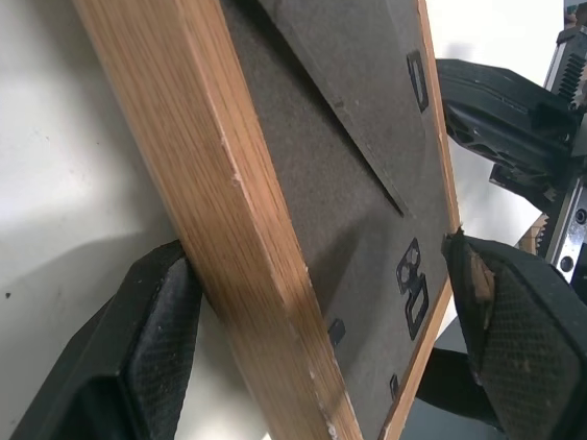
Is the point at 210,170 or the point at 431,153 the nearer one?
the point at 210,170

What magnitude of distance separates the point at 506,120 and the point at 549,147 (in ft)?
0.072

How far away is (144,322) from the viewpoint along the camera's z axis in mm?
65

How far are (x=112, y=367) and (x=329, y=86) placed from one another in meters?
0.069

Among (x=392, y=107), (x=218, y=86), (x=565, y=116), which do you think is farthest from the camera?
(x=565, y=116)

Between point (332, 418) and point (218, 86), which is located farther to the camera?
point (332, 418)

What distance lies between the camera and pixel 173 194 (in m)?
0.075

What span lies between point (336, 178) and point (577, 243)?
0.387ft

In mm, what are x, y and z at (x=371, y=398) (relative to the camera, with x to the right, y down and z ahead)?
(21, 48, 110)

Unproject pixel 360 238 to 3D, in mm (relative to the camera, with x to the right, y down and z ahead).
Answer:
(17, 5, 108)

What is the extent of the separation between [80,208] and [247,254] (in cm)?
3.7

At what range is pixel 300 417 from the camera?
8.9 centimetres

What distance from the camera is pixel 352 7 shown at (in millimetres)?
101

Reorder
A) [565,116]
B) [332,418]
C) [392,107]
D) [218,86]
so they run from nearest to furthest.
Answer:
[218,86] < [332,418] < [392,107] < [565,116]

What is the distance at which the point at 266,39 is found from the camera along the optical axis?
76 millimetres

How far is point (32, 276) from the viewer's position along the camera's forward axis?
77 mm

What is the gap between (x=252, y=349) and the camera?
0.086 metres

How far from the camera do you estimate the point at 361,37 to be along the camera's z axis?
104 millimetres

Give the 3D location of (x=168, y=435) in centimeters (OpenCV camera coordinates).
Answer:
(-2.2, 3.8, 7.2)

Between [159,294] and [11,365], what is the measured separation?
33mm

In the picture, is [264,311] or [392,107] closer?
[264,311]

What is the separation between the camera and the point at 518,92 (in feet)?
0.565

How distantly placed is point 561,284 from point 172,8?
7.7cm
